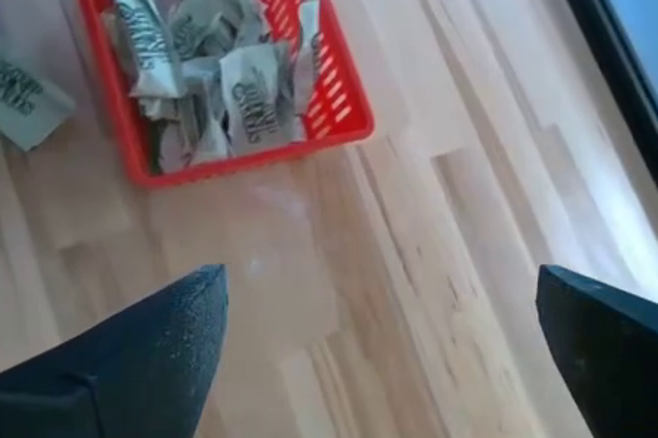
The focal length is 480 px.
Q: What distance is the basket at <336, 109> from the robot's fingertips? A rough figure will do. Reply in plain English.
A: Distance is 16 centimetres.
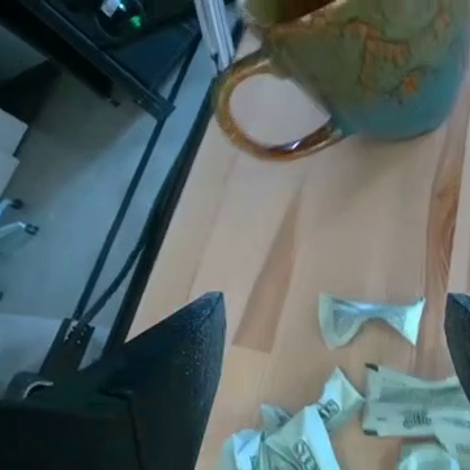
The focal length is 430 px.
Q: What distance is the brown-green mug at <379, 59> from the robot's fingertips? A rough figure will do. Reply in plain English.
A: Distance is 13 centimetres.
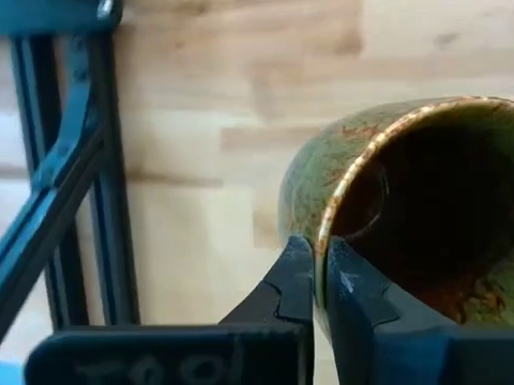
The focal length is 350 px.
Q: What distance is the black frame rail at <93, 183> from the robot's fingertips? A rough figure will do. Reply in plain English.
A: Distance is 22 centimetres.
